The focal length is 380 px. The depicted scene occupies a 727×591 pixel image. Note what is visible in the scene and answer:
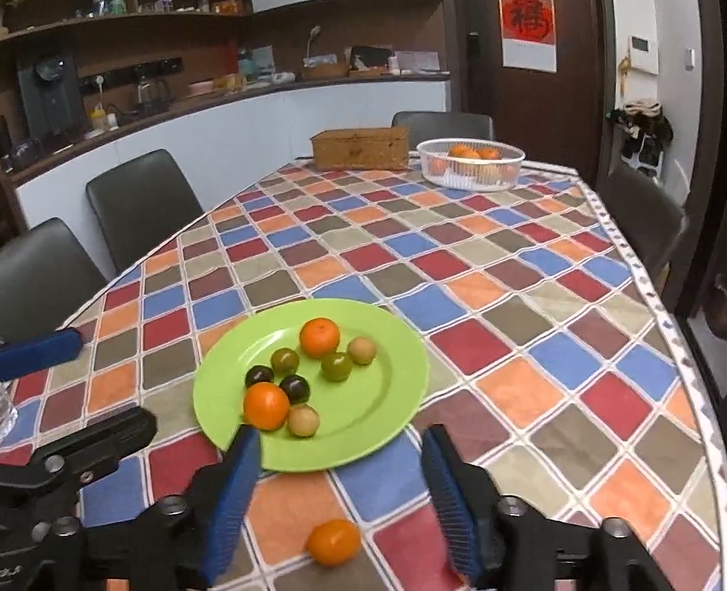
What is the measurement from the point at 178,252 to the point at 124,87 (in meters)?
1.324

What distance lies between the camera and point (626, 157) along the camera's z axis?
5.215 feet

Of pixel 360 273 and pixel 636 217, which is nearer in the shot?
pixel 360 273

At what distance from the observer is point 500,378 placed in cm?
34.0

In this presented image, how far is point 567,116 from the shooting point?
6.255ft

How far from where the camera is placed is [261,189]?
91.5cm

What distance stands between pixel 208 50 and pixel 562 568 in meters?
2.488

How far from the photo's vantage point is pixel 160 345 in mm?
414

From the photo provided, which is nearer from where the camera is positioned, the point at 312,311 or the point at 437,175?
the point at 312,311

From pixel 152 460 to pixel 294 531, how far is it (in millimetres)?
150

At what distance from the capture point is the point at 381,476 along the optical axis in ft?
0.864

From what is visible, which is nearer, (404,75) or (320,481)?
(320,481)

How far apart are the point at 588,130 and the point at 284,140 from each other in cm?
183.8

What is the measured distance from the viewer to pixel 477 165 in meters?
0.740

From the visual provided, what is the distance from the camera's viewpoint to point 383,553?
21.1 centimetres

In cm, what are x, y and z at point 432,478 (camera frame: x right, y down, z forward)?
(2.2, 5.6, 10.7)

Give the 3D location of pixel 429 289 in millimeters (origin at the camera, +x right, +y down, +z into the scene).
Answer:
(83, -8, 473)
